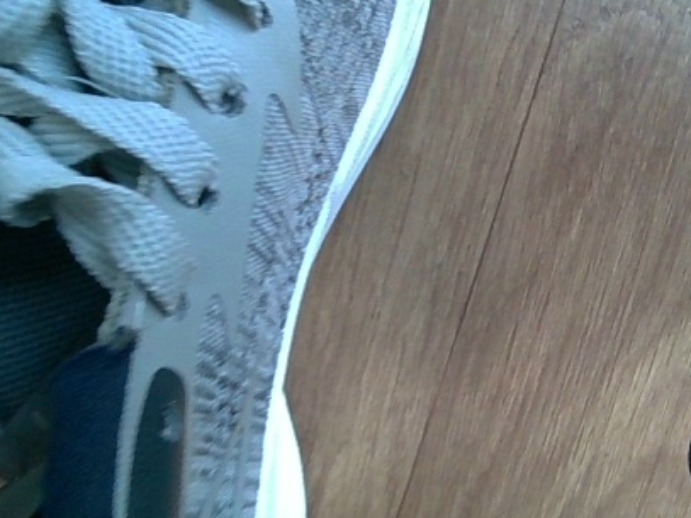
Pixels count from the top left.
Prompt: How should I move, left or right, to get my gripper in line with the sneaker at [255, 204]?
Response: left

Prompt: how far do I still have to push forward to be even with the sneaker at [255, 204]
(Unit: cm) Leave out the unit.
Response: 0.8

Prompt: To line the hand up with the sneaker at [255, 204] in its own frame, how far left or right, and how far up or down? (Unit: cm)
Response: left 2.1 and up 3.3

